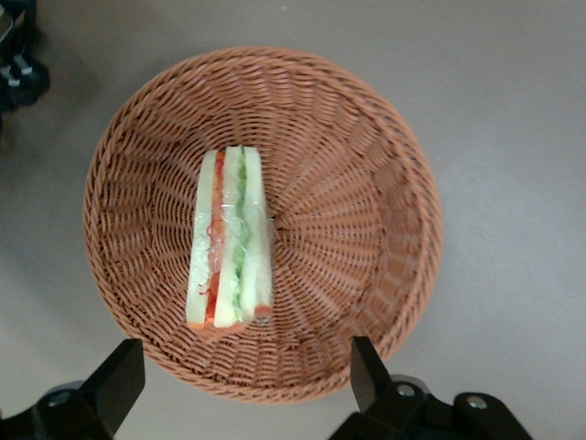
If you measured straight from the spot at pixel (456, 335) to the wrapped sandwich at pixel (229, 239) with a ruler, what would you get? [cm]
Around 23.8 cm
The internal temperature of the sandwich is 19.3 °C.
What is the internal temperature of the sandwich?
It is 19.3 °C.
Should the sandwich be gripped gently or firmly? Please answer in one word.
Gently
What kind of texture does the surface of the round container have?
A woven, wicker-like texture
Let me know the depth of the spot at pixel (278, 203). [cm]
Around 31.6 cm
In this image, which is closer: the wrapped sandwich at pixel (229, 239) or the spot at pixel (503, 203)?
The wrapped sandwich at pixel (229, 239)
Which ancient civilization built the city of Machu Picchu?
Machu Picchu was built by the Inca civilization.
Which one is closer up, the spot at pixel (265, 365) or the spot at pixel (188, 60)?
The spot at pixel (188, 60)
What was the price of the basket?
The photo cannot show that.
